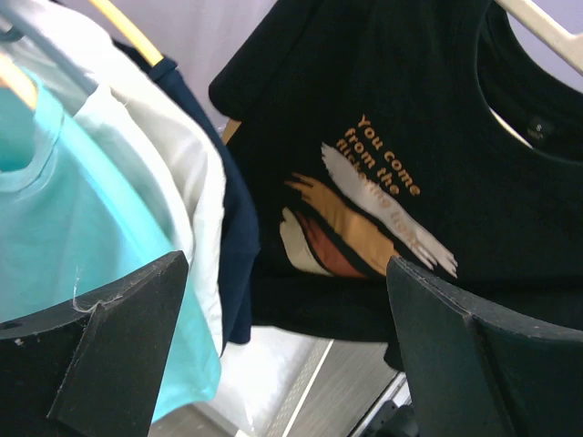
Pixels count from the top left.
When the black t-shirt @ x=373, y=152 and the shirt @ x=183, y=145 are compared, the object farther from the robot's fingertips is the black t-shirt.
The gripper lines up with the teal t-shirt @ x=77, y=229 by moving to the left.
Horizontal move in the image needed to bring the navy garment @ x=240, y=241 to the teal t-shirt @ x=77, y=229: left.
